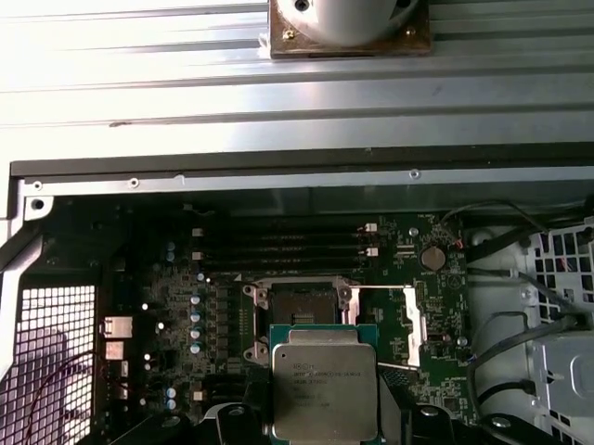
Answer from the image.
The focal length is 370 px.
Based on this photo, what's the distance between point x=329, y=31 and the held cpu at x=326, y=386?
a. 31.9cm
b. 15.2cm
a.
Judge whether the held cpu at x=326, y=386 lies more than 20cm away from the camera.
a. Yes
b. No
b.
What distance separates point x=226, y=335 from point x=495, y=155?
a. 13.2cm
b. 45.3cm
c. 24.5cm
c.
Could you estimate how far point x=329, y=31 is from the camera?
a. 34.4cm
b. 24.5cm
a.
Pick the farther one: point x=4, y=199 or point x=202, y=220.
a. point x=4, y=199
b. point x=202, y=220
b.
